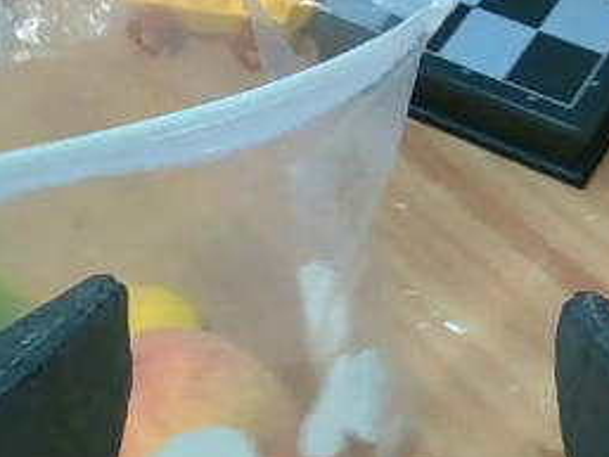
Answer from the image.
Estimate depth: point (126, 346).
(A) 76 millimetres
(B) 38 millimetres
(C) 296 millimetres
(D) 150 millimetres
D
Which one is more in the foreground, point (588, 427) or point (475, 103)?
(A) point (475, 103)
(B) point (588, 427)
B
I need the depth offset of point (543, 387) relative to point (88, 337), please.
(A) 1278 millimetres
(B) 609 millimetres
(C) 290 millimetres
C
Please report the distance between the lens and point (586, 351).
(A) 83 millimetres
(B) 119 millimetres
B
